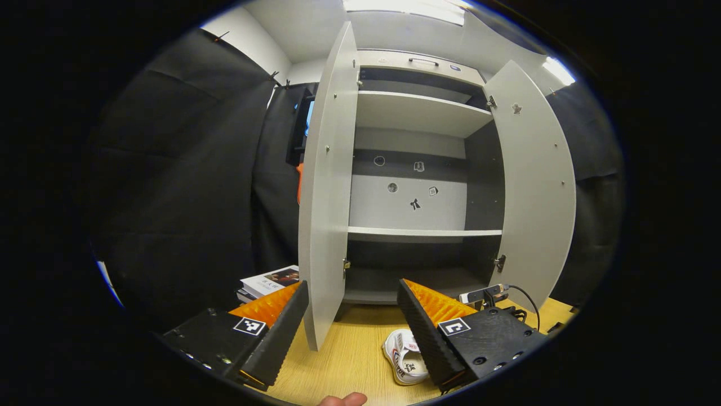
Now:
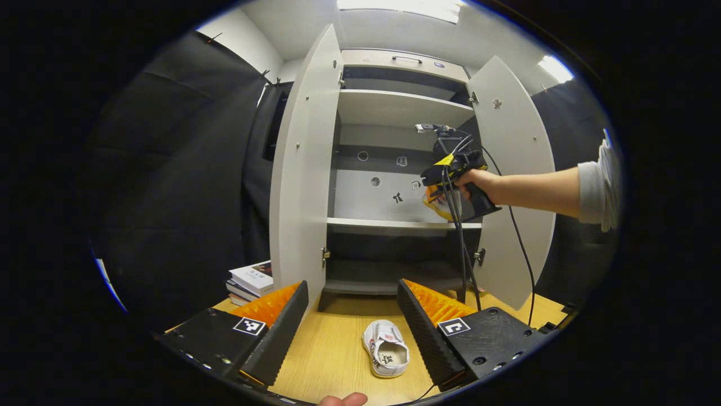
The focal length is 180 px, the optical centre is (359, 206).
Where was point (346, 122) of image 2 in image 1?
[361, 126]
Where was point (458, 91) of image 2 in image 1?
[474, 94]
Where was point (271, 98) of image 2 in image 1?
[280, 100]
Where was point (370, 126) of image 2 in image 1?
[387, 129]
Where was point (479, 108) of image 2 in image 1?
[498, 113]
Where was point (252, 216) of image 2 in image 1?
[263, 222]
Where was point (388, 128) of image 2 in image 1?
[404, 132]
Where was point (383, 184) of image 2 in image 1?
[401, 190]
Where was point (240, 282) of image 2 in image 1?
[252, 291]
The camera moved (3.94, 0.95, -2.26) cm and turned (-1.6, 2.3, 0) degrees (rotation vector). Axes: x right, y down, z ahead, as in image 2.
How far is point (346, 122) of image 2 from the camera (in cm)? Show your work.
Match in image 1: (361, 126)
Lens distortion: too large to triangulate
Depth by eye ≈ 69.8 cm
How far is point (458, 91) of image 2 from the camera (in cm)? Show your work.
Match in image 1: (474, 94)
Lens distortion: too large to triangulate
Depth by eye ≈ 50.3 cm
